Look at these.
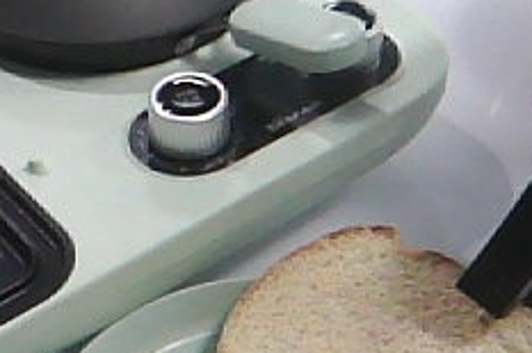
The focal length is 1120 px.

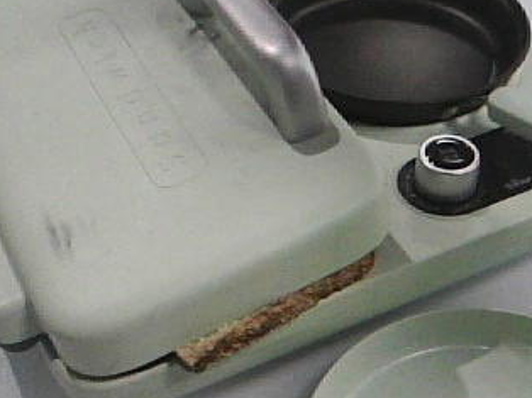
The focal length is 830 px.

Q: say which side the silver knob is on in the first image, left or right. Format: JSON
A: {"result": "left"}
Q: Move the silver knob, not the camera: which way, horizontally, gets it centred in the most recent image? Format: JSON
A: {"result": "left"}
